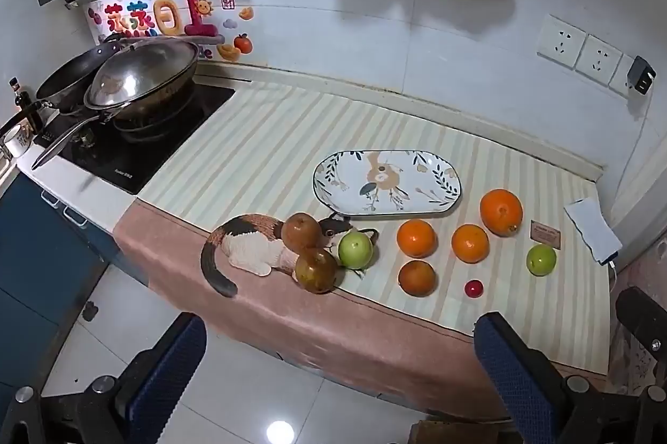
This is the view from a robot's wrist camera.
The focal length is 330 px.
Q: If a robot planned a grasp for the green apple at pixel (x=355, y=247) assuming it was the size of the oval floral plate at pixel (x=355, y=182), would it underestimate or overestimate the object's width?
A: Overestimate.
Q: Poking the green apple so it drifts toward the cat figurine: left or right side, as the camera sees it?
A: Right.
Q: Shooting from very close at one fixed distance, which of the oval floral plate at pixel (x=355, y=182) or the larger orange at pixel (x=501, y=209) would need more photos stitched together to cover all of it?
A: The oval floral plate.
Q: To widen the gap between the cat figurine and the larger orange at pixel (x=501, y=209) by nudging only the larger orange at pixel (x=501, y=209), which side of the larger orange at pixel (x=501, y=209) do you touch, left or right, in the camera's view?
A: Left.
Q: Scanning the picture right to left like Arabic text, which would you reach first, the larger orange at pixel (x=501, y=209) or the green apple?
A: The larger orange.
